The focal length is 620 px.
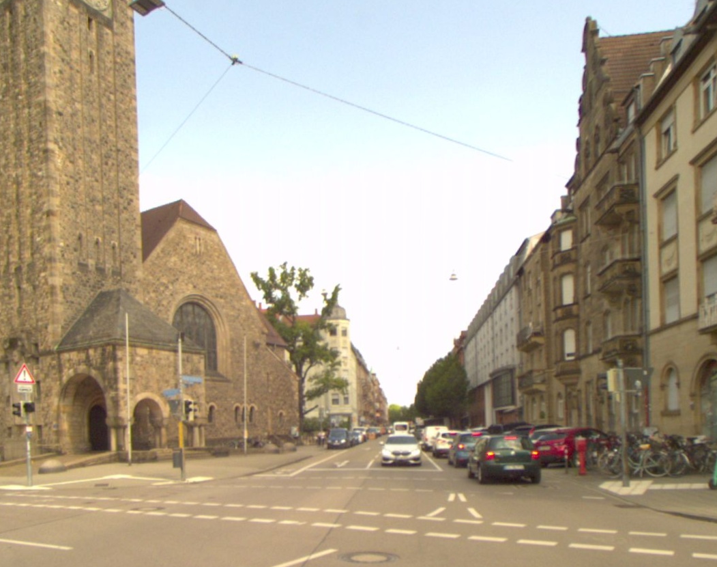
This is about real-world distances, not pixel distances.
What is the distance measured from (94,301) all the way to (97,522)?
29.6m

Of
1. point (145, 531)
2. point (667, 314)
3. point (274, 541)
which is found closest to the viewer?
point (274, 541)

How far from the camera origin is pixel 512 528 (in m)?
11.0

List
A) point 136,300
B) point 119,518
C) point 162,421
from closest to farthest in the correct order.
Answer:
point 119,518
point 162,421
point 136,300

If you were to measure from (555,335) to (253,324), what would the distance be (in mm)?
25084

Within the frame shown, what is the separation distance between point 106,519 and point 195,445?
2619cm

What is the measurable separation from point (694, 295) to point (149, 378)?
26.9m

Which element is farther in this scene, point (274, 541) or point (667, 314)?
point (667, 314)

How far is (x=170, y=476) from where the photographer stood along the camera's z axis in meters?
25.0

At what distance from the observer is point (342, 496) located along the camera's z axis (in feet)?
53.9

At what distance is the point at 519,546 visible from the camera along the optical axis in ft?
29.9

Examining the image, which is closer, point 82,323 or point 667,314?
point 667,314

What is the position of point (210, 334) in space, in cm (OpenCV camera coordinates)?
(-1250, 421, 5129)

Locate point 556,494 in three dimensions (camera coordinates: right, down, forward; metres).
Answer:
(5.30, 5.67, 16.44)

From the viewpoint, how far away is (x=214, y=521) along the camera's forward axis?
11475 mm

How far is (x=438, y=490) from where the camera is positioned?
17914 mm

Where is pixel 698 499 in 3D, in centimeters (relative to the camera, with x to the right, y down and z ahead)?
(781, 498, 1428)

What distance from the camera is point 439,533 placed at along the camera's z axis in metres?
10.3

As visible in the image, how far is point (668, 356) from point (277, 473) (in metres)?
17.8

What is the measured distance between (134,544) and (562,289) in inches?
1512

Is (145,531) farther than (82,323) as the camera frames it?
No

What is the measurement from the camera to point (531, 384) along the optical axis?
51910 mm

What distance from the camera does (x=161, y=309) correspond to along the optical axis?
4601cm
